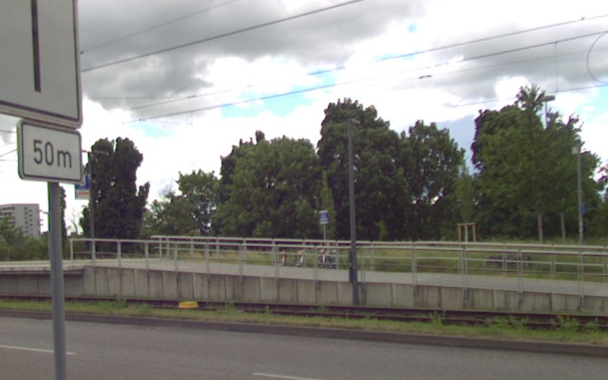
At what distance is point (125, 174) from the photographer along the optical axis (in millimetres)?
56311

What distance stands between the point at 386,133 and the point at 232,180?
1021 cm

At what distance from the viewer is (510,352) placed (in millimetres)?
9817

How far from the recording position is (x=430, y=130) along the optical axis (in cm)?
5054

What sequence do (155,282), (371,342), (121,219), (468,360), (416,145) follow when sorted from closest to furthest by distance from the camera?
(468,360)
(371,342)
(155,282)
(416,145)
(121,219)

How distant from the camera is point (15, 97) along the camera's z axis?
3.66m

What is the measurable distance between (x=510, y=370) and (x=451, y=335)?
2.14 metres

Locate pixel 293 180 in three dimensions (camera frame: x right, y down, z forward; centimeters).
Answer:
(-79, -58, 4470)

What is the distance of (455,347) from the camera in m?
10.2

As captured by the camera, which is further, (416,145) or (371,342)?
(416,145)

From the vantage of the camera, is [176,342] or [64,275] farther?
[64,275]

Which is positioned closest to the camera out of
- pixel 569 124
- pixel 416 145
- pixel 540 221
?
pixel 569 124

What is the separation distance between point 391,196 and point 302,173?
5.72 meters

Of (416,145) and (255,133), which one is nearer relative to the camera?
(416,145)

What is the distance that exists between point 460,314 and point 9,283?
56.4 feet

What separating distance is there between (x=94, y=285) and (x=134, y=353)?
14.2 m

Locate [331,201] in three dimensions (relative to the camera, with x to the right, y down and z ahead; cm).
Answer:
(143, 63, 3965)

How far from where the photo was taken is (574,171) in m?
31.1

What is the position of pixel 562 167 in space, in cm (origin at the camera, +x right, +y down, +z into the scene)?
(1034, -83, 3087)

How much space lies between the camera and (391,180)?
4521 centimetres

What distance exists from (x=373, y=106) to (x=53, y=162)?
44870mm

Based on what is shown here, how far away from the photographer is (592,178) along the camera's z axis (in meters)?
32.9

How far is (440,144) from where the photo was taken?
164 feet
